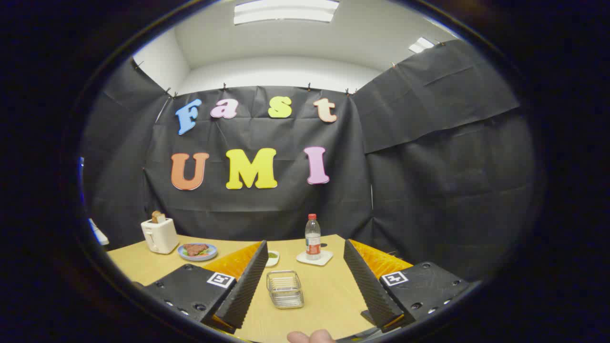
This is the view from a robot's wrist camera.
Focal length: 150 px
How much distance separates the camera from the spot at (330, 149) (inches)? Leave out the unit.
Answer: 44.3
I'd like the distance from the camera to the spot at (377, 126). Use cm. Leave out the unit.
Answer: 104.4
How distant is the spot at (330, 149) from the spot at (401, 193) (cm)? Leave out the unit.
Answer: 62.1
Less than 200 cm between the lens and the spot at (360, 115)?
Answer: Yes
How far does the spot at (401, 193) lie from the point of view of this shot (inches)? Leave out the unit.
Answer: 33.4
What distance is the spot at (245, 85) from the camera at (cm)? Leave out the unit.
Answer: 114.1
